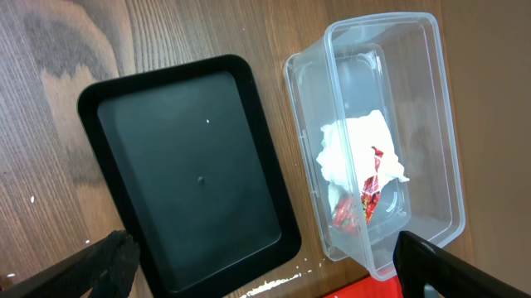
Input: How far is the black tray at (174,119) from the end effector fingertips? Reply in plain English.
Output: Straight-line range from the fingertips to the black tray: 26.3 centimeters.
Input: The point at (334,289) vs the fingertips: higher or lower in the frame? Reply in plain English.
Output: The point at (334,289) is lower in the frame.
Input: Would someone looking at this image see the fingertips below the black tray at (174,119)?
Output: Yes.
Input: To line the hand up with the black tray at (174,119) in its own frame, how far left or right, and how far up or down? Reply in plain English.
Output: The sideways and vertical offset from the gripper's axis to the black tray at (174,119) is 10.9 centimeters to the left and 3.8 centimeters down.
